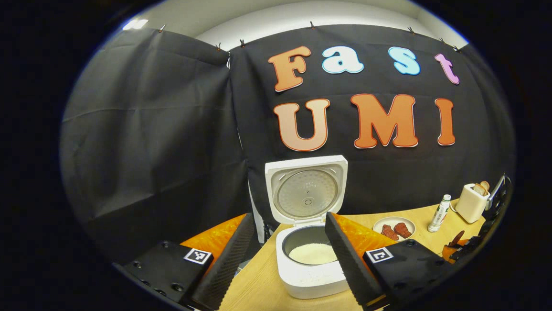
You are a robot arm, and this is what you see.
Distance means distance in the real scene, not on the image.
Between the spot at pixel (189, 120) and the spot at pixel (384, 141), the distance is 96.7 centimetres.
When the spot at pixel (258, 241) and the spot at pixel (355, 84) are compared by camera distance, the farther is the spot at pixel (258, 241).
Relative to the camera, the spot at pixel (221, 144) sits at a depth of 85.5 centimetres.
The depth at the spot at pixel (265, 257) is 45.5 centimetres.
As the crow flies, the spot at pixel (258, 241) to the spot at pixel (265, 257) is 87.1 centimetres.
